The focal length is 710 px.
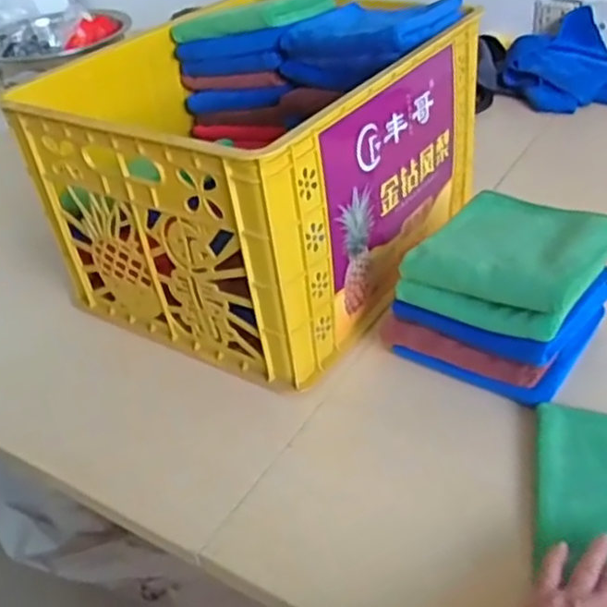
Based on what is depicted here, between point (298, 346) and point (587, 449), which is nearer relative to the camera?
point (587, 449)

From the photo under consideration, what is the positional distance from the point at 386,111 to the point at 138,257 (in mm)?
321

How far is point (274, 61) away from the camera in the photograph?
2.967 feet

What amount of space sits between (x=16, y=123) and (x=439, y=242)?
48.4 cm

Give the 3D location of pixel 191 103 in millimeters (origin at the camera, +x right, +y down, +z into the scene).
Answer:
(-163, -294, 1032)

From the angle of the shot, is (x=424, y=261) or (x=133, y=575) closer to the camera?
(x=424, y=261)

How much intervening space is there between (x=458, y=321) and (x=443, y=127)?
30.0cm

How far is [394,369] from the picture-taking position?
2.533 feet

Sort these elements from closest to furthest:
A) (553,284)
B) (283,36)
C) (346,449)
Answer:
(553,284) < (346,449) < (283,36)

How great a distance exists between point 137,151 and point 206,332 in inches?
8.87

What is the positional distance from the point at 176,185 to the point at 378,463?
0.330 m

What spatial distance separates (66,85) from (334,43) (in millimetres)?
330

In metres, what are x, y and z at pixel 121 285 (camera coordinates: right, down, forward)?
(-0.220, -0.023, 0.870)

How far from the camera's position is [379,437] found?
0.689m

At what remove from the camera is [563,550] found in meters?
0.541

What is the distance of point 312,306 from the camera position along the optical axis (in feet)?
2.428

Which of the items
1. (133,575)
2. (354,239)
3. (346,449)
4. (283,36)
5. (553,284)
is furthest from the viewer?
(133,575)

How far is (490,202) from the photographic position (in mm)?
787

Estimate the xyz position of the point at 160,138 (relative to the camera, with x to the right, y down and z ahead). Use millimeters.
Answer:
(-133, -155, 658)

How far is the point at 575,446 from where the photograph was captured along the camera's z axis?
0.643 metres

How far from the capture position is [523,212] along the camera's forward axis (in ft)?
2.529

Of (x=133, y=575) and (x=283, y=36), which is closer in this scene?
(x=283, y=36)

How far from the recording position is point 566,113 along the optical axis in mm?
1326
